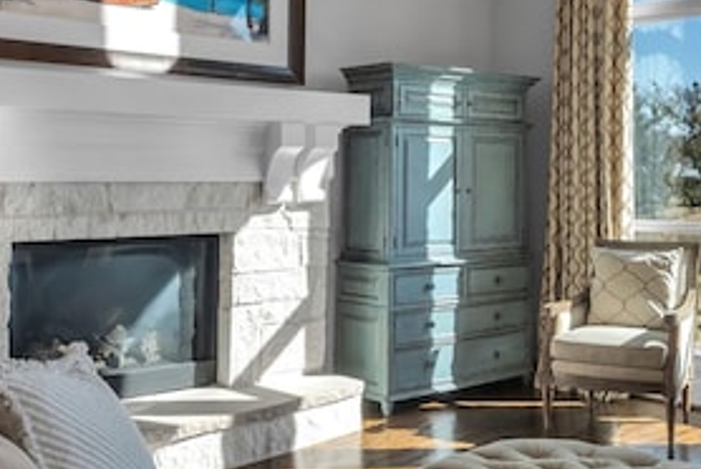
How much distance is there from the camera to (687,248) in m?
5.12

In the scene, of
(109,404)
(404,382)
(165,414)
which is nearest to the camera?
(109,404)

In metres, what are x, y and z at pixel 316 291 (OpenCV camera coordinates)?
(-0.17, 0.31, 5.58)

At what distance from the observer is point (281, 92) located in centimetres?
507

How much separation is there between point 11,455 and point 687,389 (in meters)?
4.01

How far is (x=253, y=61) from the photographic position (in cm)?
551

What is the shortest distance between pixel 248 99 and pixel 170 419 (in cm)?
156

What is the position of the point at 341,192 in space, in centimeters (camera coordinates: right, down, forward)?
(-4, -25, 588)

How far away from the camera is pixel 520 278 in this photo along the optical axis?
6.20m

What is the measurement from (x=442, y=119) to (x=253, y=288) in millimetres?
1446

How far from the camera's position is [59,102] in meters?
4.43

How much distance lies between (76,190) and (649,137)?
10.8 feet

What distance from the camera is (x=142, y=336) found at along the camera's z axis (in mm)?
5123

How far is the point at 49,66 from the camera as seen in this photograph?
4854 mm

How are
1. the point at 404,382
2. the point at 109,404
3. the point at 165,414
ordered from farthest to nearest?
the point at 404,382, the point at 165,414, the point at 109,404

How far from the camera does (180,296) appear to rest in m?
5.24

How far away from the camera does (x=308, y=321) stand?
5569 mm

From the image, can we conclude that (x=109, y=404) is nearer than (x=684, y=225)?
Yes

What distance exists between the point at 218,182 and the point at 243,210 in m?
0.21

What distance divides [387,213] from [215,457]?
5.48 feet

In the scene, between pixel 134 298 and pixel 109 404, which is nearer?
pixel 109 404

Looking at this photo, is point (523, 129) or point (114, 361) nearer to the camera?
point (114, 361)

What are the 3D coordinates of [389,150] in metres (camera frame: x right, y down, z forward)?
(0.22, -0.47, 5.56)
